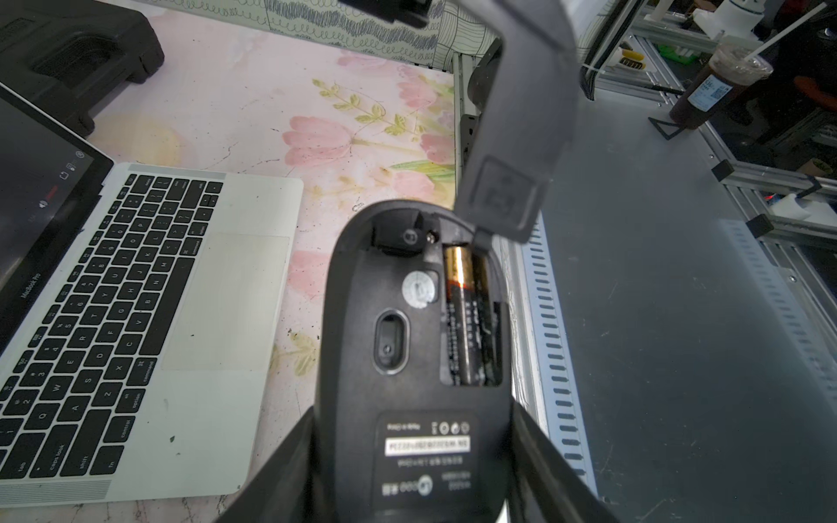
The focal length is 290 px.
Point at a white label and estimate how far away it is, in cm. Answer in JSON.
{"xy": [427, 445], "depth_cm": 7.4}
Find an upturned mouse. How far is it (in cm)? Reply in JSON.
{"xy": [362, 289], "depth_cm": 8.1}
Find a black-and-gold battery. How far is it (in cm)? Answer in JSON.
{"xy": [466, 316], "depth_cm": 8.9}
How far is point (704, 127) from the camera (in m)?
0.643
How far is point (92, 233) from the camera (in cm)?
30.1
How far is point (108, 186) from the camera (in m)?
0.331
